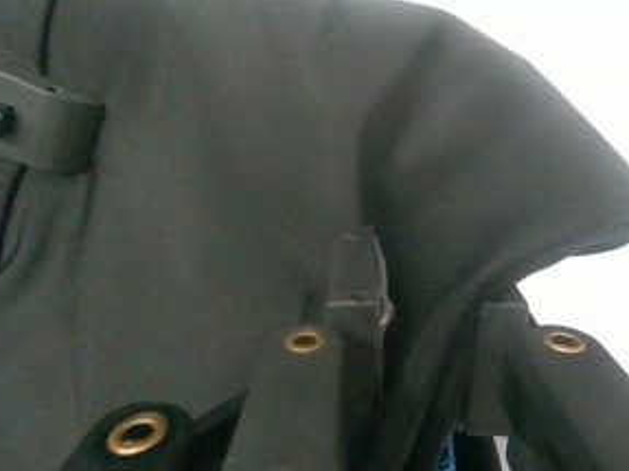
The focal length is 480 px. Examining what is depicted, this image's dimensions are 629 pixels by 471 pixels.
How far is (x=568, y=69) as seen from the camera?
0.202 m

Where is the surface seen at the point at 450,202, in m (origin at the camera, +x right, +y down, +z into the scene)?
(0.029, -0.007, 0.098)

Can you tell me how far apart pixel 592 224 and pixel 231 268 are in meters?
0.081

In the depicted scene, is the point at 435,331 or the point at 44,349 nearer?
the point at 435,331

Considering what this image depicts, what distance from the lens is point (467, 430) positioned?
3.00 inches

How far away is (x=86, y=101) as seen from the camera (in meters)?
0.116

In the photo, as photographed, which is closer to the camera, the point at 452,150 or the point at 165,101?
the point at 452,150

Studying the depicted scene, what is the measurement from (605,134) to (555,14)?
7.6cm

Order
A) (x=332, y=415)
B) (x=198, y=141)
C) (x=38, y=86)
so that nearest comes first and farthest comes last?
(x=332, y=415) < (x=38, y=86) < (x=198, y=141)

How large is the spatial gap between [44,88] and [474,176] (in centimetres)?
9.3

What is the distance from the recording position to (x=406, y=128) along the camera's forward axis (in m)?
0.108

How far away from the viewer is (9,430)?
136 mm

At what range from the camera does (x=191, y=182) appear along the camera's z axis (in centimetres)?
12.6

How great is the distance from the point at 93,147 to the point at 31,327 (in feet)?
0.178

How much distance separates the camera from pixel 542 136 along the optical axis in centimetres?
9.5

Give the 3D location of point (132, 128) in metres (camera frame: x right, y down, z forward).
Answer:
(-0.047, -0.028, 0.130)

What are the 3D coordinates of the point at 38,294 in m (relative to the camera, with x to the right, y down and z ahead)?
(-0.078, 0.017, 0.142)

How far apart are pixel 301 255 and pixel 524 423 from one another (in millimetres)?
65

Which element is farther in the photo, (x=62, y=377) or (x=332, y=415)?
(x=62, y=377)

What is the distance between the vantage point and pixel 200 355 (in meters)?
0.117

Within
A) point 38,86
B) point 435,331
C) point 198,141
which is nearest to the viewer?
point 435,331

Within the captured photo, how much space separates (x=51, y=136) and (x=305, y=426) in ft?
0.302

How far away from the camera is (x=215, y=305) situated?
0.389 feet
